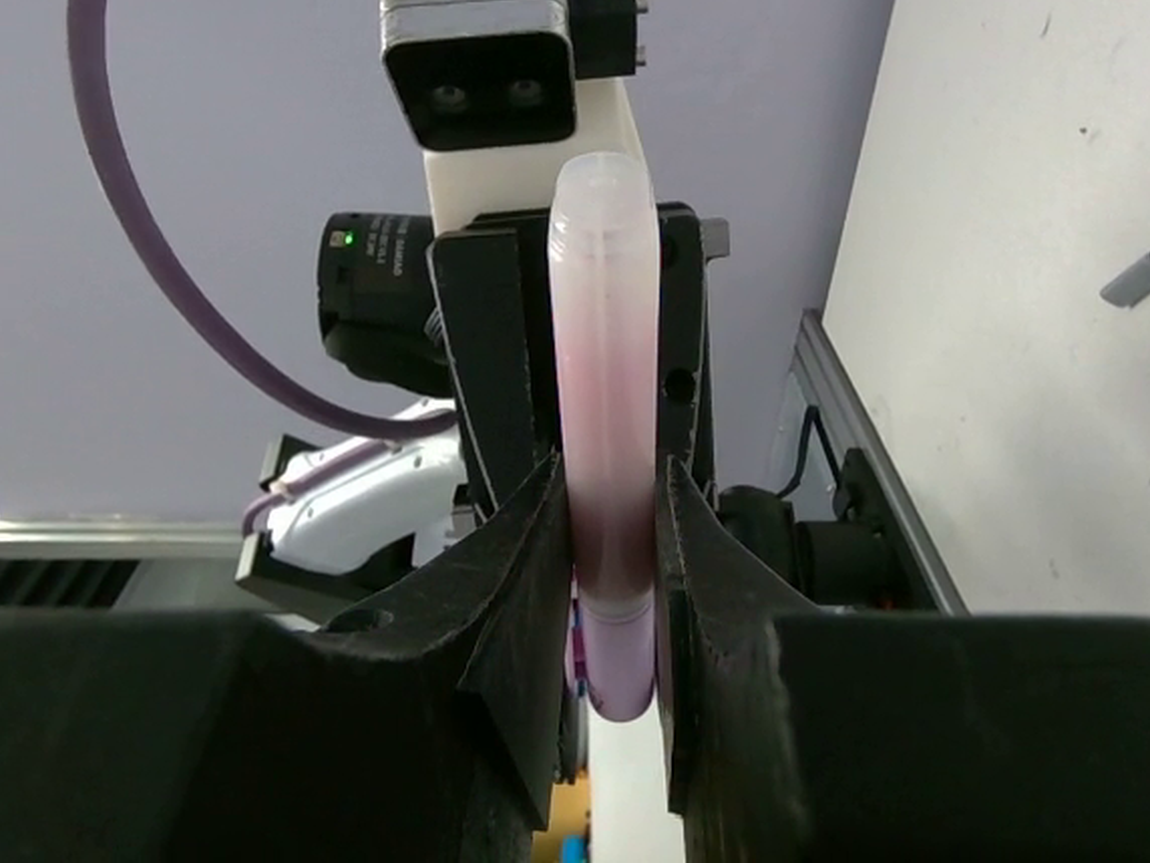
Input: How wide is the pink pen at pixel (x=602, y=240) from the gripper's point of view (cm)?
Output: 1.4cm.
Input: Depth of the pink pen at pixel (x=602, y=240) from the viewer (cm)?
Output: 10.8cm.
